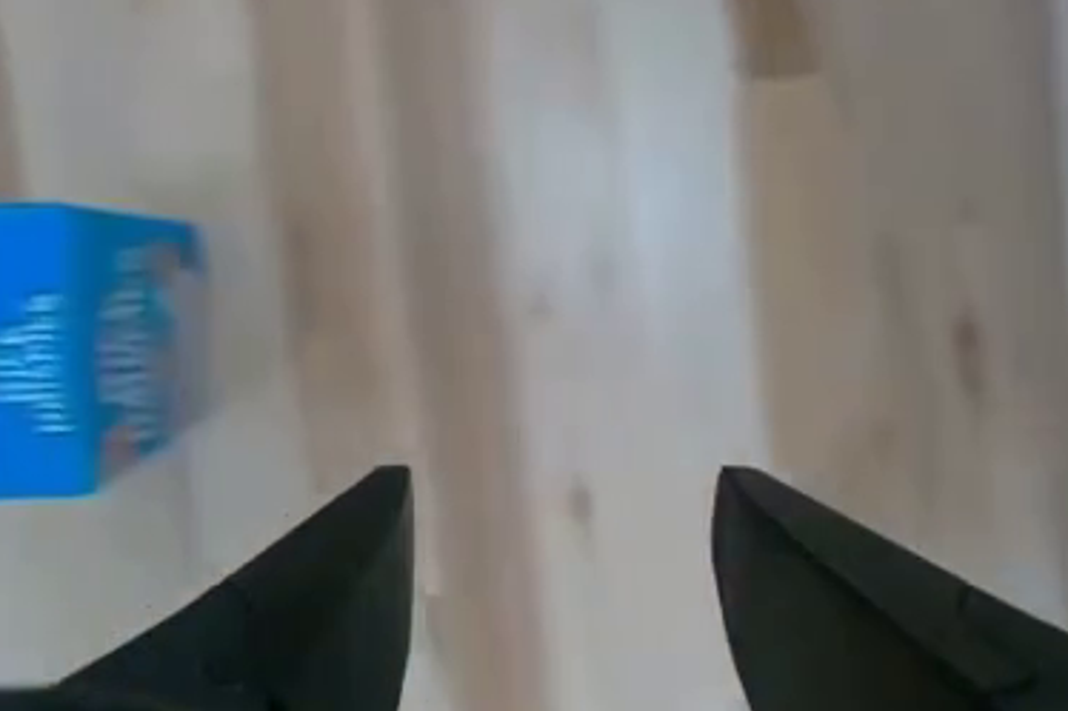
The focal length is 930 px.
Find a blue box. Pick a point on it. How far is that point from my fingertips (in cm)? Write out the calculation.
Where the fingertips would meet: at (572, 510), depth ≈ 10.9 cm
Blue box: at (29, 352), depth ≈ 22.0 cm
Ahead = object depth − fingertip depth = 22.0 − 10.9 = 11.1 cm
Right of the fingertips ≈ -11.9 cm
Down from the fingertips ≈ -1.8 cm
Straight-line distance = √(ahead² + right² + down²) = √(11.1² + (-11.9)² + (-1.8)²) = 16.4 cm
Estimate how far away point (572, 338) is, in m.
0.345
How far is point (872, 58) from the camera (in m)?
0.339
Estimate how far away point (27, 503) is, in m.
0.345
